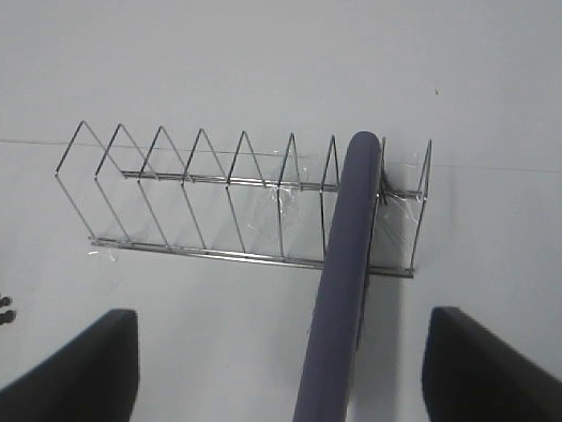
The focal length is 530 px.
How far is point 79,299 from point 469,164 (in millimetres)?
388

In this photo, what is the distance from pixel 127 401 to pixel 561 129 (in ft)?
1.77

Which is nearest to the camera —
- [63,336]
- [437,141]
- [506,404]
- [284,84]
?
[506,404]

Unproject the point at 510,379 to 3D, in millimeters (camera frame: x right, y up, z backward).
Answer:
(37, -27, -87)

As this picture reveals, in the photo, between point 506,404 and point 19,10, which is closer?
point 506,404

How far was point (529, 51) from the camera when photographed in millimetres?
598

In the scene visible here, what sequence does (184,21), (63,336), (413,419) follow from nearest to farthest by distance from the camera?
(413,419) < (63,336) < (184,21)

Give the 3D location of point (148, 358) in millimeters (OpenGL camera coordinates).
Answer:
(-111, -123, -452)

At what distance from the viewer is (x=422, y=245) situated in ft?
1.59

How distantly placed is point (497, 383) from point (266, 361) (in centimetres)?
36.9

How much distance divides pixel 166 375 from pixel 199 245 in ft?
0.40

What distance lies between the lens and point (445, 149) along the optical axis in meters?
0.54

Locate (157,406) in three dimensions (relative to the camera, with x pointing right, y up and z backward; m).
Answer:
(-0.098, -0.155, -0.429)

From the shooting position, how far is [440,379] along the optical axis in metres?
0.11

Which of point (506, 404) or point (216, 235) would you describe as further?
point (216, 235)

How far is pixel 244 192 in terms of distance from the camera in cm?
53.6

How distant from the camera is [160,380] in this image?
1.444 feet

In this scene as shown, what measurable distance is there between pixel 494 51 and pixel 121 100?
16.74 inches

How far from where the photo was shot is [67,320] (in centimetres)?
47.6

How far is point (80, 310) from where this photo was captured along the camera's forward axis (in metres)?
0.48

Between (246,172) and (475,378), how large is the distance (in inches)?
18.19

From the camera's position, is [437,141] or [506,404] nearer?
[506,404]

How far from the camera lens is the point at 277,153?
0.56 metres
